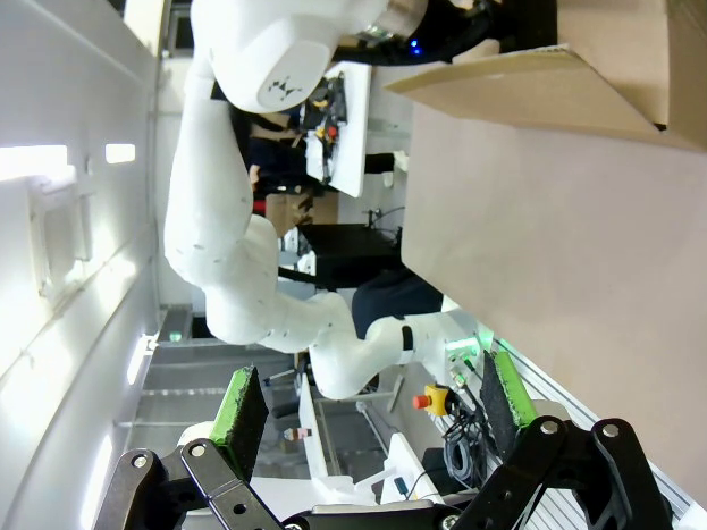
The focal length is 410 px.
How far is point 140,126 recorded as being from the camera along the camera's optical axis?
4.919 metres

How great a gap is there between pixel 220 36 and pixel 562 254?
1.557ft

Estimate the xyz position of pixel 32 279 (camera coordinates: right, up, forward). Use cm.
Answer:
(-217.0, -8.6, 220.0)

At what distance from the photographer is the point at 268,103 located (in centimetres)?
32.4

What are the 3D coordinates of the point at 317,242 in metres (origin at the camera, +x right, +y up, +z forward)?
(-0.267, 0.167, 3.031)

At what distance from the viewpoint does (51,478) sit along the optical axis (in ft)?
6.628

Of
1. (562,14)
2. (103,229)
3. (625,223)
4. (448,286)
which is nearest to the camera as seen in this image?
(562,14)

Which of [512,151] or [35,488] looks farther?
[35,488]

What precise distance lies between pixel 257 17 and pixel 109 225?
4.468m

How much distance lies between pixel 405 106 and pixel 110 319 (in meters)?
3.575

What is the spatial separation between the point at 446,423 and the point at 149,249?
5392mm

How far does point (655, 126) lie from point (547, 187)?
27.0cm

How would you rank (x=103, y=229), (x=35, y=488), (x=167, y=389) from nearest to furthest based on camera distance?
(x=35, y=488)
(x=103, y=229)
(x=167, y=389)

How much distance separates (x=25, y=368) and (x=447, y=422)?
2527 millimetres

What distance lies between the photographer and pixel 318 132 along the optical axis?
74.29 inches

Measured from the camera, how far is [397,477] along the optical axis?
1.100m

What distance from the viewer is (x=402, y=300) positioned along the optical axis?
7.151 ft

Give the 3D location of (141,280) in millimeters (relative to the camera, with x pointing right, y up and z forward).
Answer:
(-2880, -204, 5114)

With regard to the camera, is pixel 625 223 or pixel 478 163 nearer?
pixel 625 223

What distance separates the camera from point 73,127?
2.838 m

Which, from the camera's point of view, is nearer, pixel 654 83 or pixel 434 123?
pixel 654 83

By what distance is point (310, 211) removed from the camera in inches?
193.58

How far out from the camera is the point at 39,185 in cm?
228.0
